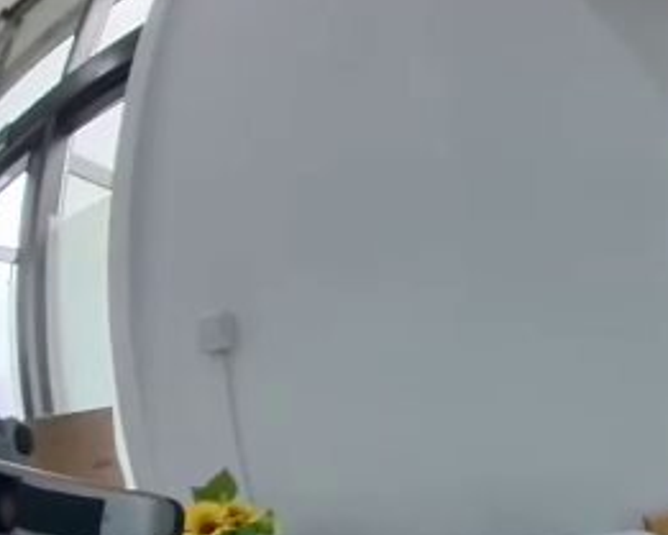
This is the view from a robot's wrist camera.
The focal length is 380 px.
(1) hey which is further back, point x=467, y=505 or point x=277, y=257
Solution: Point x=277, y=257.
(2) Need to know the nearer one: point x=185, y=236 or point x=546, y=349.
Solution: Point x=546, y=349.
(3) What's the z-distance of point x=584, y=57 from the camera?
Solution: 0.782 m.
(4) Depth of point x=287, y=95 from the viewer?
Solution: 1.046 m.
